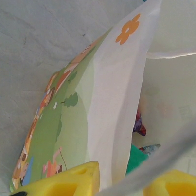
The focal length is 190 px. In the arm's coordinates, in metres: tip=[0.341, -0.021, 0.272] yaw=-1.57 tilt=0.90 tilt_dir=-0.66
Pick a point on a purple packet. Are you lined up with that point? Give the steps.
Purple packet: at (139, 125)
Where the gripper would land if lowered straight down: (118, 171)
Error right in the image ≈ 0.149 m
Error up in the image ≈ 0.039 m
Image right, in the arm's axes = (cos(yaw), sin(yaw)) = (cos(-1.57), sin(-1.57)) = (0.001, -1.000)
Image up, in the arm's axes = (-sin(yaw), cos(yaw)) = (1.000, 0.001)
Move = error right * image right + error up * image up = 0.149 * (0.001, -1.000) + 0.039 * (1.000, 0.001) = (0.039, -0.149) m
Goal = tip + move = (0.341, -0.021) + (0.039, -0.149) = (0.380, -0.170) m
Distance to move = sqrt(0.039^2 + (-0.149)^2) = 0.154 m
Lined up (within 0.02 m)? 0.154 >= 0.02, so no
